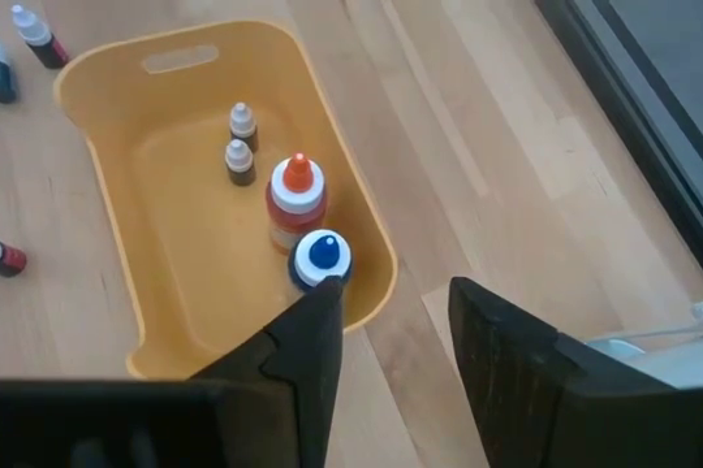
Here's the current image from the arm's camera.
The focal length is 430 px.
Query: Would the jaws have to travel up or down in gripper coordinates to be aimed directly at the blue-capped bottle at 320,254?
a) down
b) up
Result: a
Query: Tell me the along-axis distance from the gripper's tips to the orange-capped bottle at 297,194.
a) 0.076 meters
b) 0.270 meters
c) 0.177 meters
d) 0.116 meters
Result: d
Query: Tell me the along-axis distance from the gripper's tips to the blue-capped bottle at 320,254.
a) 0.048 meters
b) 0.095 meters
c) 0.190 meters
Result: b
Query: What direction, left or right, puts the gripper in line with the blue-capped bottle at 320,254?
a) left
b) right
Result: a
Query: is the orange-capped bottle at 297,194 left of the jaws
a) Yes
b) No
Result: a
